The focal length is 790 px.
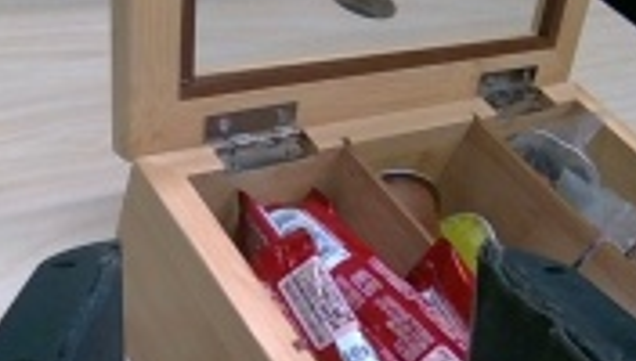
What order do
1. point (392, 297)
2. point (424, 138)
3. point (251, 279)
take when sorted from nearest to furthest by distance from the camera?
point (251, 279)
point (392, 297)
point (424, 138)

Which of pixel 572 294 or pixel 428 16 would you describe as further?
pixel 428 16

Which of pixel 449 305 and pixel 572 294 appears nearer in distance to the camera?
pixel 572 294

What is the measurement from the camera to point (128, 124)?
0.240 metres

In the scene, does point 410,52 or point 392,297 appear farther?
point 410,52

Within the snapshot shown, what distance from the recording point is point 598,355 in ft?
0.261

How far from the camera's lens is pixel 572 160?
0.341 meters

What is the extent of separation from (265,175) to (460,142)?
9.8 centimetres

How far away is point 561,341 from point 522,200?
23.5 centimetres

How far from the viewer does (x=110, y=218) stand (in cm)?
32.0

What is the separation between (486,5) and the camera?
0.345 meters

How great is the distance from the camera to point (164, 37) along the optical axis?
236 mm

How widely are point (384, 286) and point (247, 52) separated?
9.2cm

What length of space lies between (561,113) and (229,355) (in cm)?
21.3

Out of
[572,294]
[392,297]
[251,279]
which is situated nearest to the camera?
[572,294]

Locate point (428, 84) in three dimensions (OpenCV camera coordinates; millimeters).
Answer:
(42, -37, 320)

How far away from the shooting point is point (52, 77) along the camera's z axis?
377 millimetres

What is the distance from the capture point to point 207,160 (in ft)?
0.826

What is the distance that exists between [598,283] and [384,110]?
0.331 ft

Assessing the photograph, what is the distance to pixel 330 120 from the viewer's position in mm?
292

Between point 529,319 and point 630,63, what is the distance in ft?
1.866

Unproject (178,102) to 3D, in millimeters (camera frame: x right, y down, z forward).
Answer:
(-44, -24, 247)

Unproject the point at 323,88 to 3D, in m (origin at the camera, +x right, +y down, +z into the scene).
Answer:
(0.001, -0.032, 0.285)
